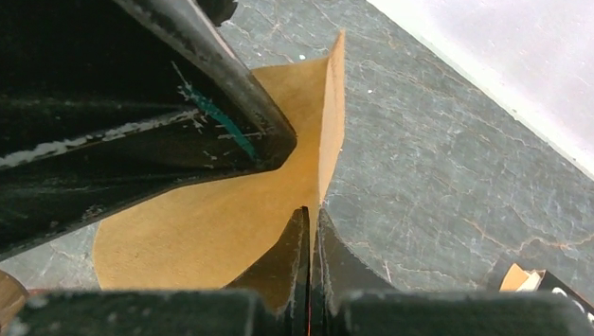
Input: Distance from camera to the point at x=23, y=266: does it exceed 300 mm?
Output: Yes
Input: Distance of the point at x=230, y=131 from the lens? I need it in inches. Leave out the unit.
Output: 3.3
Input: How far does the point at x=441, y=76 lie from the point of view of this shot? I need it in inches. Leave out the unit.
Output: 22.1
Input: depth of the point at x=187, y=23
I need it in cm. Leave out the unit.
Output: 5.7
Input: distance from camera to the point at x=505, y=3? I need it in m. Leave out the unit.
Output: 0.491
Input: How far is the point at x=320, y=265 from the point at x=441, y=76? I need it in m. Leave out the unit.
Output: 0.530
